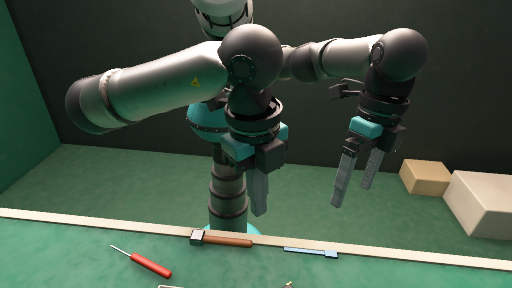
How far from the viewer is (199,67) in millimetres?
291

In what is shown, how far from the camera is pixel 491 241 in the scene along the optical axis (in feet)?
5.957

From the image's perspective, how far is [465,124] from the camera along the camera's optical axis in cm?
208.8

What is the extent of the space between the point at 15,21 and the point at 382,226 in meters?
2.916

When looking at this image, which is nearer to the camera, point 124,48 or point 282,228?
point 282,228

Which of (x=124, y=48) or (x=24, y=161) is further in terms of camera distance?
(x=24, y=161)

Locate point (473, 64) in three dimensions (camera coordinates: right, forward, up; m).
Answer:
(1.435, 1.859, 0.524)

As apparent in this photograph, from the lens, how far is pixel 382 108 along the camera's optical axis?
0.383m

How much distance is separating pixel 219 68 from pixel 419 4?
1.915 m

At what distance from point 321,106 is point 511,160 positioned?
157.1 centimetres

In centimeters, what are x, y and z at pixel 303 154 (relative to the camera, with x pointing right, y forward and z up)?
(39.9, 236.6, -8.8)

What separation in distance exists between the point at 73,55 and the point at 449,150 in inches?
116.63

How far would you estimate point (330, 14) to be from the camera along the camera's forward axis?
1780 mm

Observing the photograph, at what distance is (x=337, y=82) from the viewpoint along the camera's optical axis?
2010mm

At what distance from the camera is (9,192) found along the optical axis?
2.007 metres

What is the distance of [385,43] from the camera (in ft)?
1.187

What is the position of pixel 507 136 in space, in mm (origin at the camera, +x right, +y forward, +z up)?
(1881, 2108, 56)

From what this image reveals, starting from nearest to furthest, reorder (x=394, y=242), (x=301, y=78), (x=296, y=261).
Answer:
(x=301, y=78) < (x=296, y=261) < (x=394, y=242)

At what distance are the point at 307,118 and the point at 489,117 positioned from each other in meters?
1.301

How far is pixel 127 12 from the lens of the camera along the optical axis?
6.197ft

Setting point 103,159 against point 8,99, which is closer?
point 8,99

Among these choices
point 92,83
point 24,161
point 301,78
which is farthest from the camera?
point 24,161

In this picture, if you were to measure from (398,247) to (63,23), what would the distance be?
2.685 meters
